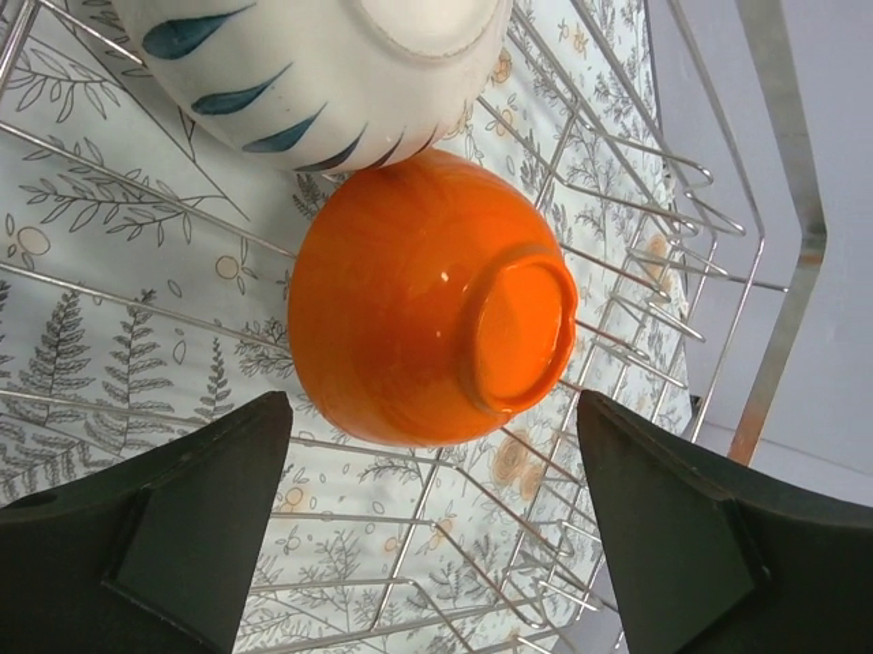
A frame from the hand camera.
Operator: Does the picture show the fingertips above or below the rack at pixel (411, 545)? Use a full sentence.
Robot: The fingertips appear above the rack at pixel (411, 545) in the picture.
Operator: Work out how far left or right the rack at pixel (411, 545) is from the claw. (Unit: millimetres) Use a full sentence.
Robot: To line the gripper up with the rack at pixel (411, 545), it needs to move 13 mm left.
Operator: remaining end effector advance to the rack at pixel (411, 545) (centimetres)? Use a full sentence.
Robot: The along-axis distance from the fingertips to the rack at pixel (411, 545) works out to 2.0 cm.
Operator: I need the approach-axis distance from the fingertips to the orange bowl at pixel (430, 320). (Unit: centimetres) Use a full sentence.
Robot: The orange bowl at pixel (430, 320) lies ahead of the gripper tips, along the gripper axis, by 1.9 cm.
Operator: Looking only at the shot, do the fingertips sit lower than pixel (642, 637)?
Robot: No.
